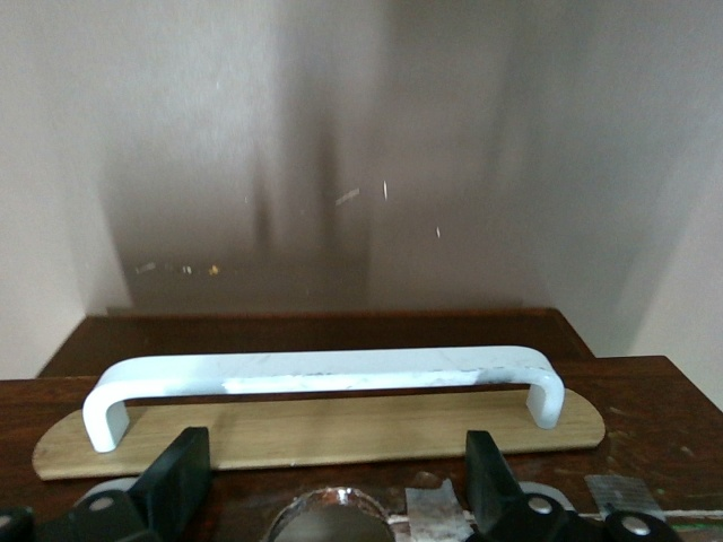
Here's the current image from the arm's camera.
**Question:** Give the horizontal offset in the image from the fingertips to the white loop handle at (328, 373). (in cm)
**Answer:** 0.2 to the left

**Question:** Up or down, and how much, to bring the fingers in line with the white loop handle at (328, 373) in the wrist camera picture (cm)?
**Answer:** 3.1 up

